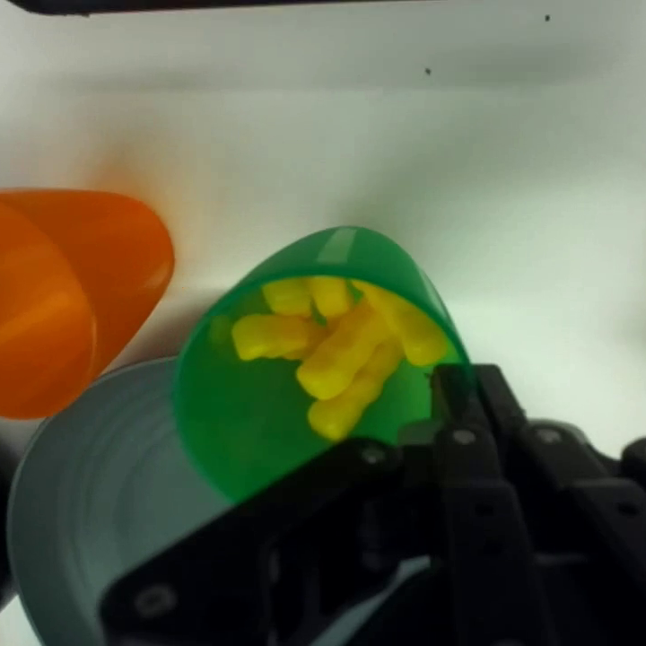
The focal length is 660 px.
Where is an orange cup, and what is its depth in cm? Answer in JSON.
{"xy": [30, 270], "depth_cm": 27.2}
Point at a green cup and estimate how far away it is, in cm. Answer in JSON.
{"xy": [242, 400], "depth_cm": 19.6}
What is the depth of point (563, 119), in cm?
22.9
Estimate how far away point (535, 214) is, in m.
0.244
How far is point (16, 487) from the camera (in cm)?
31.3
